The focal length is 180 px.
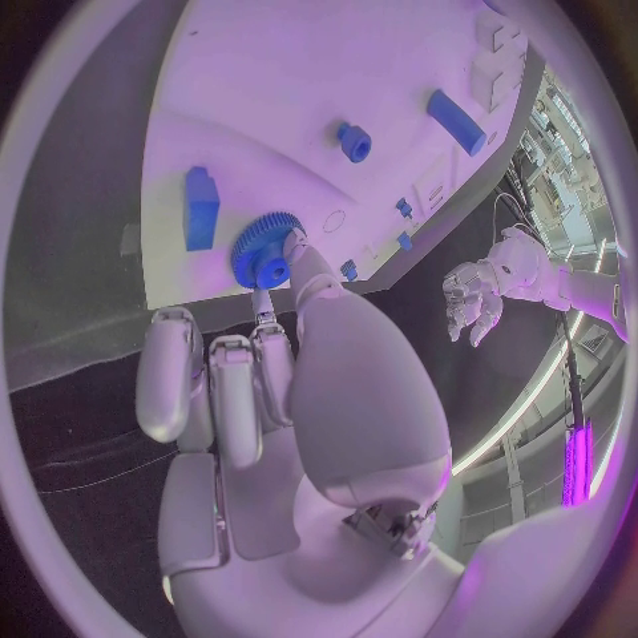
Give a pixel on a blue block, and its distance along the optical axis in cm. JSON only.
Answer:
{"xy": [202, 209], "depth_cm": 5.5}

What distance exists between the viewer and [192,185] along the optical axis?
55 mm

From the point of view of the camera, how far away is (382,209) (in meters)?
0.176

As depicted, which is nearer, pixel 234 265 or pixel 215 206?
pixel 215 206

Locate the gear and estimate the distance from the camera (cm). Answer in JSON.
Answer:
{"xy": [265, 251], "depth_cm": 11.5}

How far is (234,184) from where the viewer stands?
0.258ft

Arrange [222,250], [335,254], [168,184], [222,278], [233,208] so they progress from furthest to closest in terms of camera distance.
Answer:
[335,254] → [222,278] → [222,250] → [233,208] → [168,184]

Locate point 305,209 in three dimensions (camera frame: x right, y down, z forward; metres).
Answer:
(-0.006, -0.065, 0.123)

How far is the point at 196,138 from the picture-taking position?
50mm

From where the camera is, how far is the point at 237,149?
65 mm

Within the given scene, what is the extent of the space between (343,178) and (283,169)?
0.136 feet

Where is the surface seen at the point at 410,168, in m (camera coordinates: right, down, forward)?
(0.093, -0.115, 0.134)

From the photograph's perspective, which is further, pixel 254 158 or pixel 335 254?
pixel 335 254

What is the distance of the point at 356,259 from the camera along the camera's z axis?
0.261 m

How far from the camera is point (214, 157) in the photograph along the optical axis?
2.43 inches

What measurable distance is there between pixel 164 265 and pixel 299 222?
98mm

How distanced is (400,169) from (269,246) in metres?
0.130

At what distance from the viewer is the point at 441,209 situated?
28.0 centimetres

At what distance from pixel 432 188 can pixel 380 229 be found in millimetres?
83
